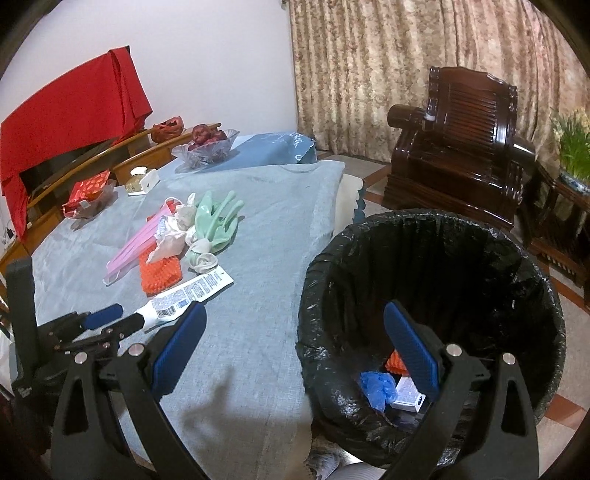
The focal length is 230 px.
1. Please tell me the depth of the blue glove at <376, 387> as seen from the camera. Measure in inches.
12.2 inches
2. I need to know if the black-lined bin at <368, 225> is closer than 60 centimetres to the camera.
yes
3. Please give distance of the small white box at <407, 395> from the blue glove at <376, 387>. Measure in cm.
5.8 centimetres
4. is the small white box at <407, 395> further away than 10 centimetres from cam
yes
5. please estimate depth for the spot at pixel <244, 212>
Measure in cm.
40.6 centimetres
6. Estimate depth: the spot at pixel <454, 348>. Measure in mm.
63 millimetres
